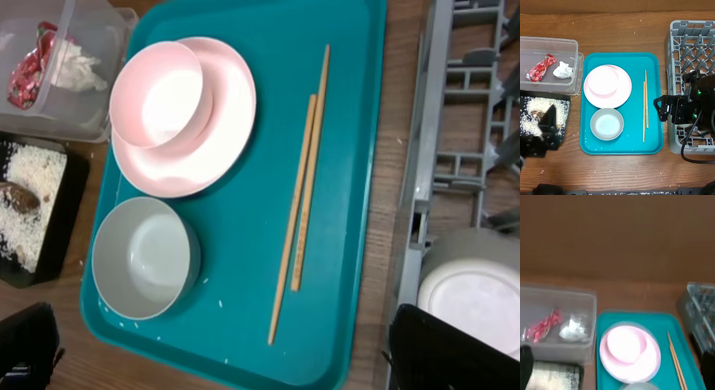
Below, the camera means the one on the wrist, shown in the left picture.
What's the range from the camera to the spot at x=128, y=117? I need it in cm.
38.8 centimetres.
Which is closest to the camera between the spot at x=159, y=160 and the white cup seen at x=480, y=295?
The white cup seen at x=480, y=295.
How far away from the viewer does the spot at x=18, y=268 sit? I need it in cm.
45.5 centimetres.
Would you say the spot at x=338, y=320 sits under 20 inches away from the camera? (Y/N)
Y.
